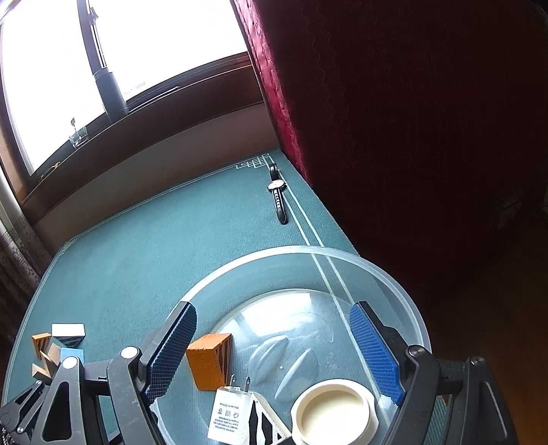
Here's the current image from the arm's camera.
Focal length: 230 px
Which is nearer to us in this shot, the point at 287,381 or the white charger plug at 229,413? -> The white charger plug at 229,413 is nearer.
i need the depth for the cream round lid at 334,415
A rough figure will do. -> About 0.12 metres from the camera.
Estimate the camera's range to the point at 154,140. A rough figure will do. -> About 0.56 metres.
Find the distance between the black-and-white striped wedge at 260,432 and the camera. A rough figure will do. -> Approximately 0.10 metres.
